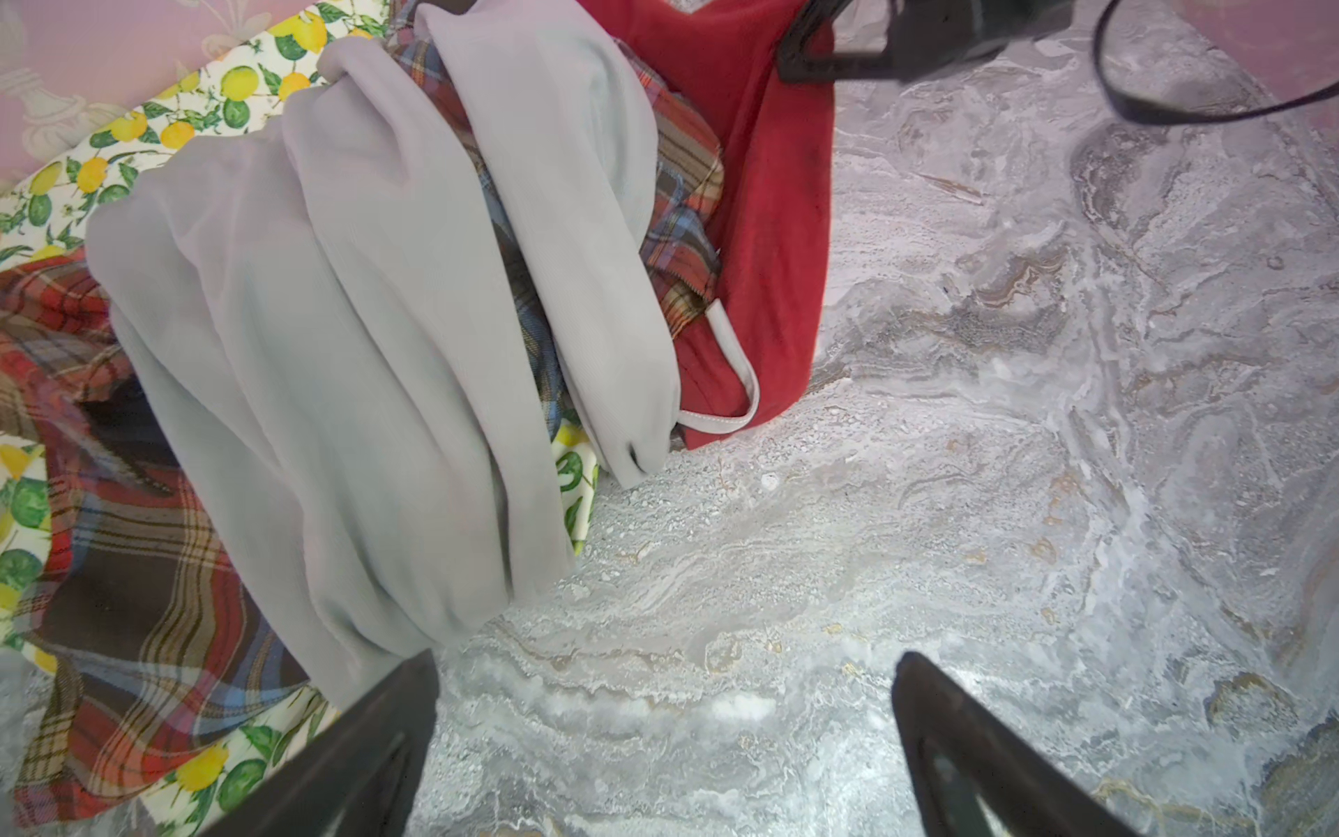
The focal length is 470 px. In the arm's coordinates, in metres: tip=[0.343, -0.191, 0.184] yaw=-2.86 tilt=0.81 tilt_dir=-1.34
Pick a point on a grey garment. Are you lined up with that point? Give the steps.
Grey garment: pixel (295, 263)
Spot straight below the gripper: (644, 625)
Error right in the picture ≈ -0.125 m
Error up in the picture ≈ 0.117 m
Picture right, in the arm's axes = (cos(yaw), sin(yaw)) = (cos(-2.86), sin(-2.86)) = (-0.961, -0.278)
Picture up, in the arm's axes = (-sin(yaw), cos(yaw)) = (0.278, -0.961)
Move = error right · picture right + error up · picture up = -0.125 · (-0.961, -0.278) + 0.117 · (0.278, -0.961) = (0.153, -0.078) m
Target = tip + move = (0.343, -0.191) + (0.153, -0.078) = (0.496, -0.269) m
Length of the move = √(0.153² + (-0.078)²) = 0.172 m
Lined up (within 0.02 m)? 0.172 ≥ 0.02, so no
